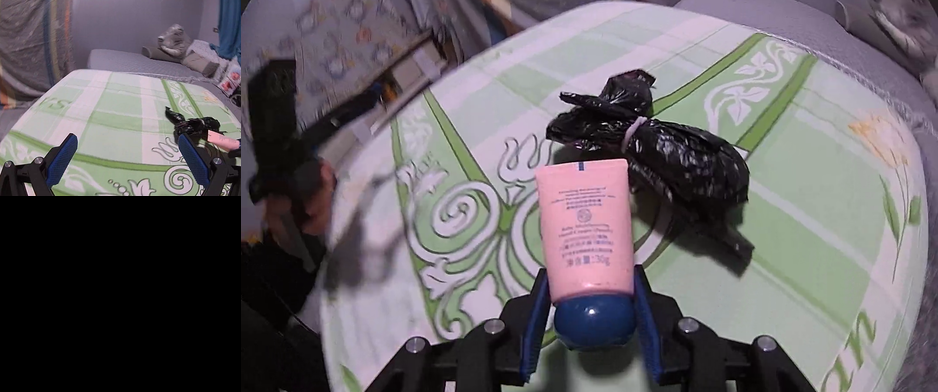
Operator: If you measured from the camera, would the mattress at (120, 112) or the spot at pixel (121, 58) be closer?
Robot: The mattress at (120, 112).
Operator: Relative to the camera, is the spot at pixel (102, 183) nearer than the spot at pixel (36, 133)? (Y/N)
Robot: Y.
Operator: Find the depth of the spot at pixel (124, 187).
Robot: Around 0.154 meters.
